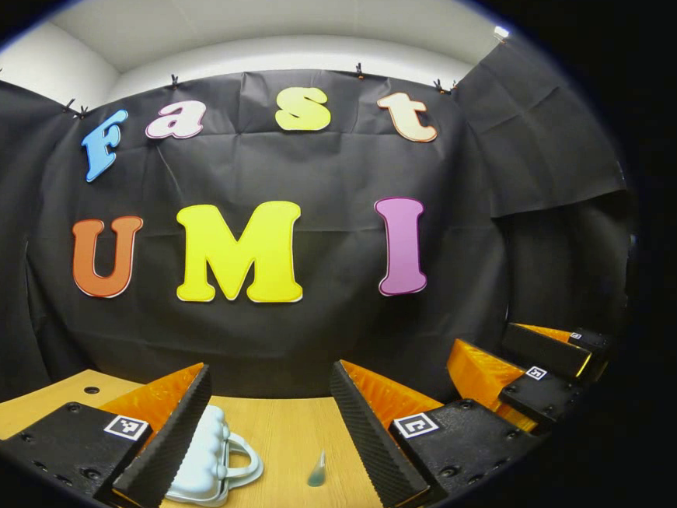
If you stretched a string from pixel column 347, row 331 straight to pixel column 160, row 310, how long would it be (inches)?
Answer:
around 19.9 in
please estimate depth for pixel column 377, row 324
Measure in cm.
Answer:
around 62.7 cm
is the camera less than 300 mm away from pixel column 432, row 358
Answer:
no
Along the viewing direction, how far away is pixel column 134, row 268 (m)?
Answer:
around 0.516 m
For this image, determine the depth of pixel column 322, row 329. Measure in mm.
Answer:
around 596 mm
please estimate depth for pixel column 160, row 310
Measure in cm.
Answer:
around 51.7 cm
